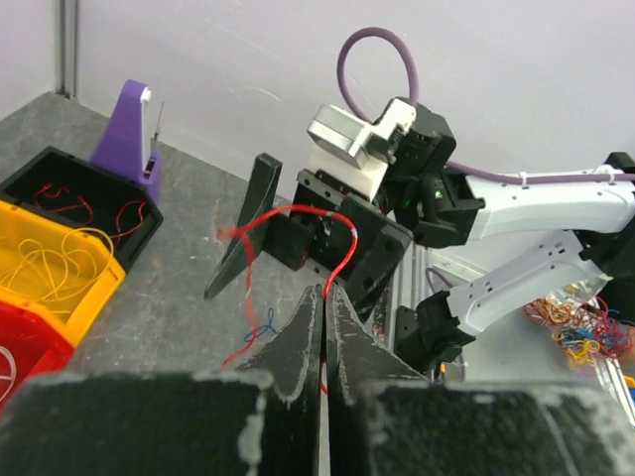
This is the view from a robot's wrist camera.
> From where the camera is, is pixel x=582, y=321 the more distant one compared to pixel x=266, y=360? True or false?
True.
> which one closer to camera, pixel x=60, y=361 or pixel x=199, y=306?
Pixel x=60, y=361.
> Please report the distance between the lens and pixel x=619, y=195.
Around 43.5 centimeters.
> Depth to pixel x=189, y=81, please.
Around 80.1 centimeters.
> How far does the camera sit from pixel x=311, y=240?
Around 37.1 centimeters.
